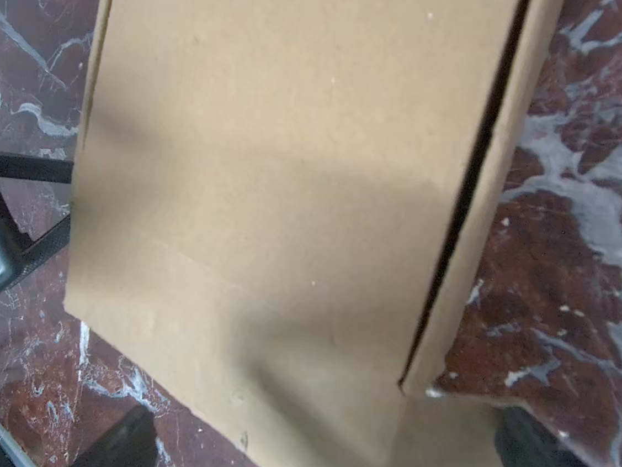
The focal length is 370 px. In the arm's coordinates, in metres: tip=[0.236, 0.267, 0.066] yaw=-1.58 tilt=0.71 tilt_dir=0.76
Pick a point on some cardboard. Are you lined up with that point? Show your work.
Cardboard: pixel (322, 40)
Going straight down, the gripper lands at: (328, 413)
Error right in the image ≈ 0.000 m
Error up in the image ≈ 0.093 m
Image right, in the arm's axes = (cos(yaw), sin(yaw)) = (cos(-1.58), sin(-1.58)) = (-0.009, -1.000)
Image up, in the arm's axes = (-sin(yaw), cos(yaw)) = (1.000, -0.009)
Move = error right * image right + error up * image up = 0.000 * (-0.009, -1.000) + 0.093 * (1.000, -0.009) = (0.093, -0.001) m
Goal = tip + move = (0.236, 0.267) + (0.093, -0.001) = (0.329, 0.266) m
Distance to move = sqrt(0.093^2 + (-0.001)^2) = 0.093 m
Lined up (within 0.02 m)? 0.093 >= 0.02, so no
